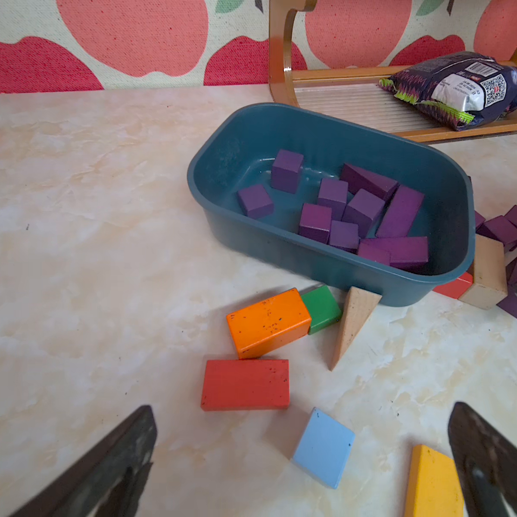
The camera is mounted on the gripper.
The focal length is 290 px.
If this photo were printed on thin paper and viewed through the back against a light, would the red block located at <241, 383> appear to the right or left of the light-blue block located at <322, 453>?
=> Right.
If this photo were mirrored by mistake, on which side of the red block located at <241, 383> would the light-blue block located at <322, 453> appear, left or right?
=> Left.
